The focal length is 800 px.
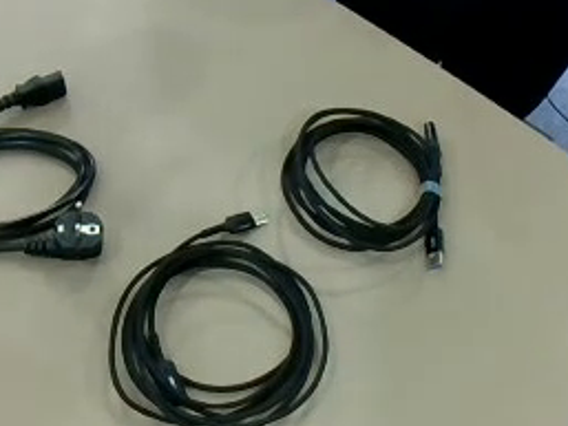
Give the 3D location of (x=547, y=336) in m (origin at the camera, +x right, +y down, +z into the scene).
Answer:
(0.205, 0.095, 0.595)

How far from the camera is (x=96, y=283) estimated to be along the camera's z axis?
58.7 cm

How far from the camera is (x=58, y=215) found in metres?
0.609

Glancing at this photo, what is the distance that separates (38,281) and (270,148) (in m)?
0.219

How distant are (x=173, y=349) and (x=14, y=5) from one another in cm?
39.3

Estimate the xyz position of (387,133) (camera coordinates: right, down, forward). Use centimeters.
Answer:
(8.7, -6.8, 67.1)

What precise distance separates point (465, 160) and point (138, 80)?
29.4cm

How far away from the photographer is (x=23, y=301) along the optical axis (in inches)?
22.54

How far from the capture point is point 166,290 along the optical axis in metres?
0.590

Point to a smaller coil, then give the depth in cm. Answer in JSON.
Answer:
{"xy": [363, 179], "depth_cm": 65.9}

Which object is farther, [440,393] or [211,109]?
[211,109]

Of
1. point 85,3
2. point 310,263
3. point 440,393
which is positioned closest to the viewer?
point 440,393

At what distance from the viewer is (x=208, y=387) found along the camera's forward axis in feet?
1.791

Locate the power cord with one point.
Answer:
(7,184)

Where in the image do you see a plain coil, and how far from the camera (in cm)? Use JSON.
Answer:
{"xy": [219, 327], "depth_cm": 57.6}

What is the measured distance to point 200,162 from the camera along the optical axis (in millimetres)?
653

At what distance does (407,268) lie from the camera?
0.618 m

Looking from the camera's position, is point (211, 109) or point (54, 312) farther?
point (211, 109)

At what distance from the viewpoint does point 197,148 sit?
25.99 inches

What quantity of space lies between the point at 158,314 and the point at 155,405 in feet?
0.237
